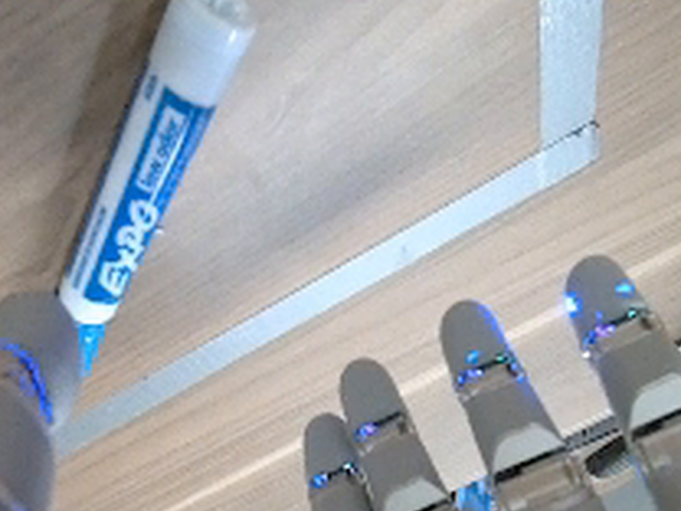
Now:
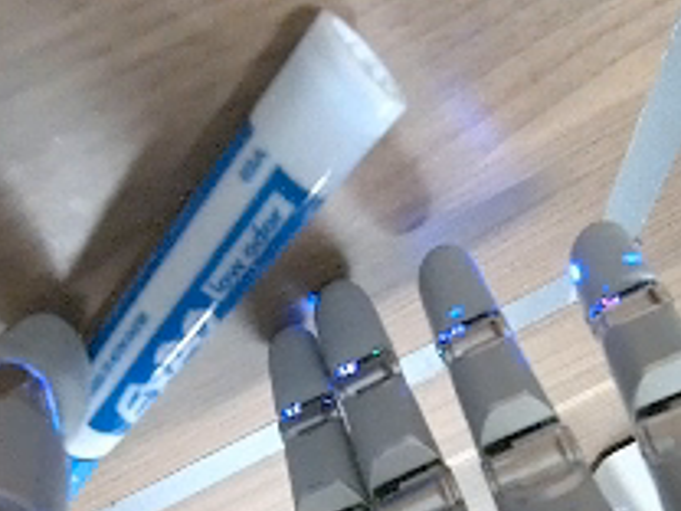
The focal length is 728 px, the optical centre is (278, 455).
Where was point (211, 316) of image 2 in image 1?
[151, 206]
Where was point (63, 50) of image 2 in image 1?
[7, 22]
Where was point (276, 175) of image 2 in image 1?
[166, 94]
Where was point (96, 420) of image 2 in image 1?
[88, 292]
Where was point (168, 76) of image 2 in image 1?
[87, 30]
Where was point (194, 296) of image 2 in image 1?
[133, 191]
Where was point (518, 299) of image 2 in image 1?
[480, 186]
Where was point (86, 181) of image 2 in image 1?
[49, 111]
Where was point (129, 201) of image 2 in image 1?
[84, 123]
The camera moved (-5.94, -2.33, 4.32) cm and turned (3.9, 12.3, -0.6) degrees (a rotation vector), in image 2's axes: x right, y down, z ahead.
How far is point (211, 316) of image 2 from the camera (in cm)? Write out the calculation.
Match in image 1: (151, 206)
Lens distortion: small, but non-square pixels can throw off triangulation
Depth by eye ~ 14.0 cm
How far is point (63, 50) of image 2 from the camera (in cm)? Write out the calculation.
Match in image 1: (7, 22)
Lens distortion: small, but non-square pixels can throw off triangulation
Depth by eye ~ 10.3 cm
